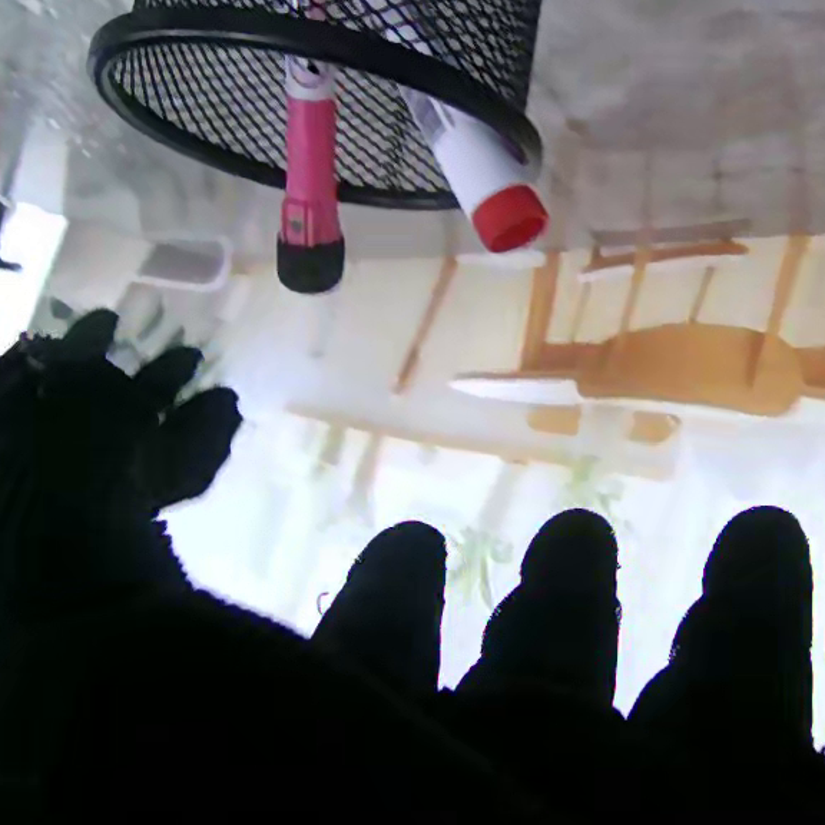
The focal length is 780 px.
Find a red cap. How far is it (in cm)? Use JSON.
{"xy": [513, 215], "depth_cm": 15.2}
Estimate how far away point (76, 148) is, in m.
0.575
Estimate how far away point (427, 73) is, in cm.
13.1
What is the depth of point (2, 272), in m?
1.191
